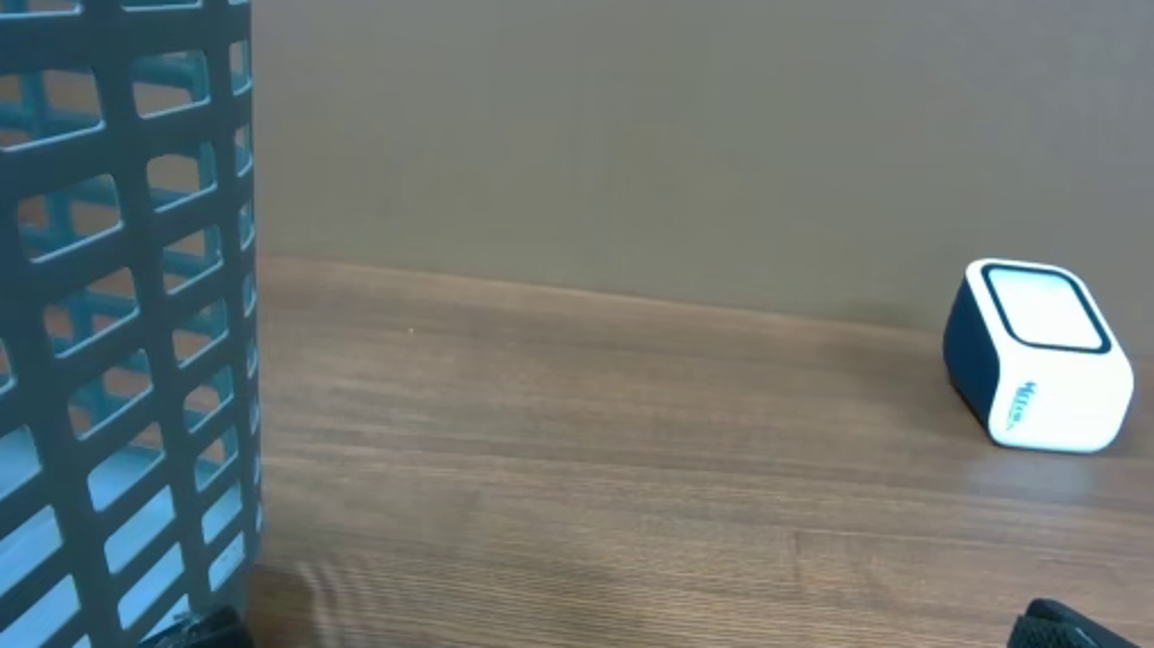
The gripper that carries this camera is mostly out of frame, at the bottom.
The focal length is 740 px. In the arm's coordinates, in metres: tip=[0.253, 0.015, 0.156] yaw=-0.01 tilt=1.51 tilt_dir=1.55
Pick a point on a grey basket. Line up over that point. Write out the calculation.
Grey basket: at (87, 463)
Where the gripper would land: below the image
Error right in the image: about -0.128 m
Error up in the image: about 0.078 m
Image right, in the arm's axes = (cos(yaw), sin(yaw)) = (cos(-0.01), sin(-0.01)) = (1.000, -0.010)
Image up, in the arm's axes = (-sin(yaw), cos(yaw)) = (0.010, 1.000)
Move = error right * image right + error up * image up = -0.128 * (1.000, -0.010) + 0.078 * (0.010, 1.000) = (-0.127, 0.079) m
Target = tip + move = (0.253, 0.015) + (-0.127, 0.079) = (0.126, 0.094) m
Distance to move = sqrt((-0.127)^2 + 0.079^2) = 0.150 m
Lined up already (within 0.02 m)? 0.150 >= 0.02, so no
